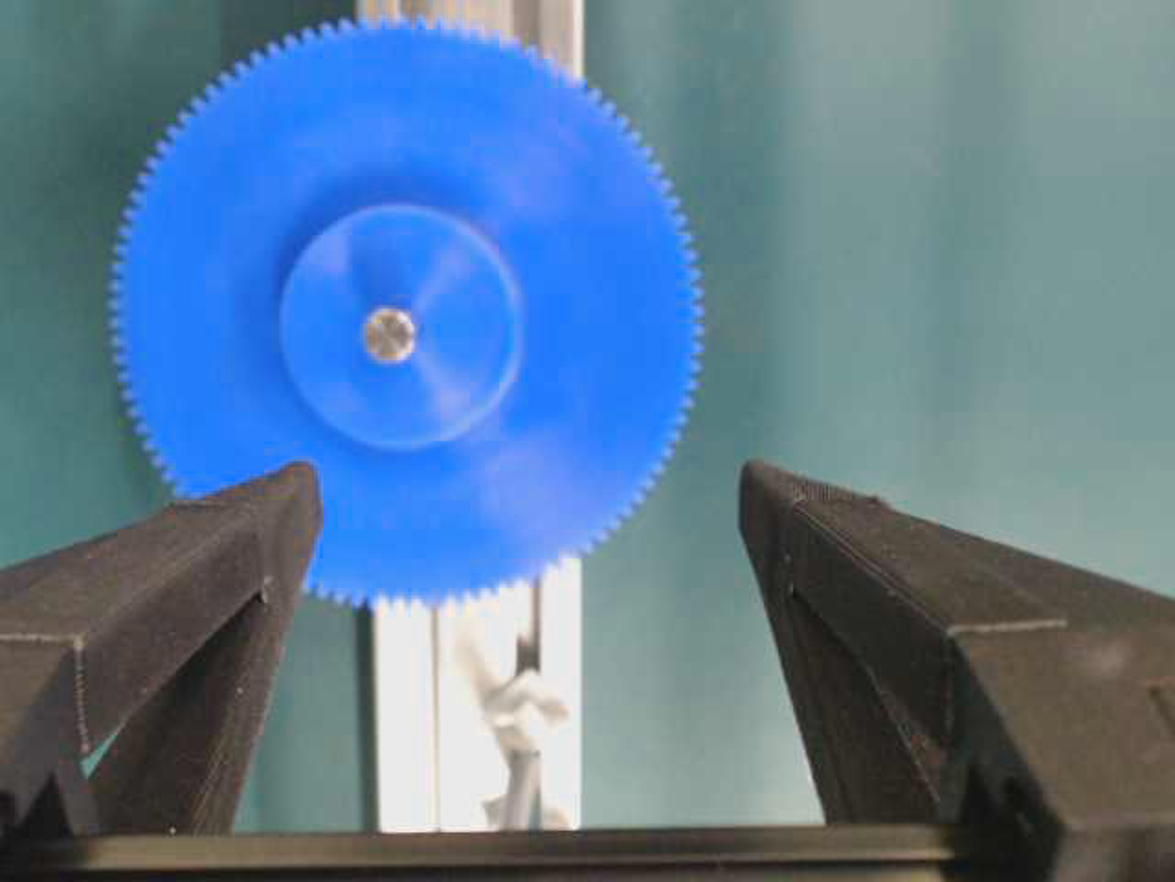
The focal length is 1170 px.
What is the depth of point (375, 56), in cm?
28.6
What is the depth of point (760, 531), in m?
0.153
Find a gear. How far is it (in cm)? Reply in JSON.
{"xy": [402, 313], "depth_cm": 28.5}
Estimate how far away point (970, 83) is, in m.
0.342
